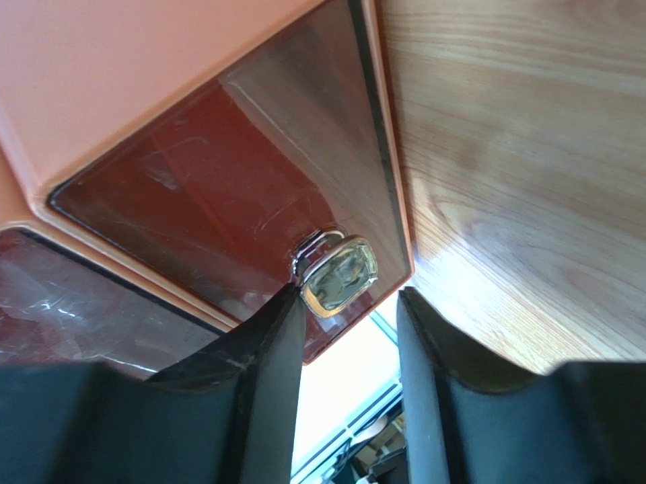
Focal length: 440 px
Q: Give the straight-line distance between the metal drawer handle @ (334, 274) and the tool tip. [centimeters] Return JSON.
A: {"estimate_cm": 2.1}
